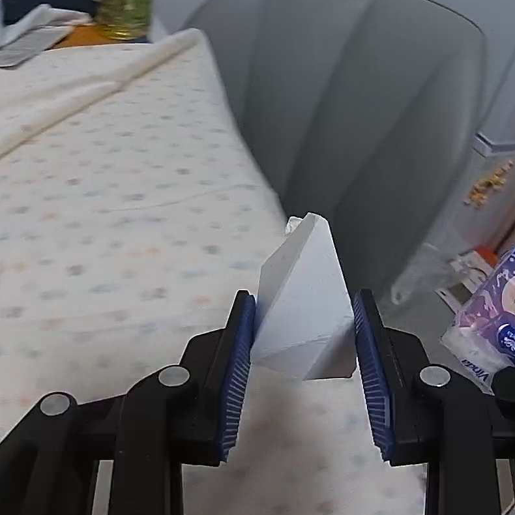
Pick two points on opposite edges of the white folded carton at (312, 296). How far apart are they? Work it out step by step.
True span: about 3.1 cm
Endpoints: (257, 299), (349, 295)
Span in pixels = sqrt((349 - 257)^2 + (299 - 295)^2) = 92 px
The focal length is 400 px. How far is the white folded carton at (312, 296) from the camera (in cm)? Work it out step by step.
Distance = focal length * true span / span in pixels = 400 * 3.1 / 92 = 13.5 cm
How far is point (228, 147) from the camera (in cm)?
35.6
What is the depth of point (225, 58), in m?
0.581
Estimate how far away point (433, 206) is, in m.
0.442
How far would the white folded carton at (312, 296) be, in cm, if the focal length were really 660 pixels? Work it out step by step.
Distance = focal length * true span / span in pixels = 660 * 3.1 / 92 = 22.2 cm
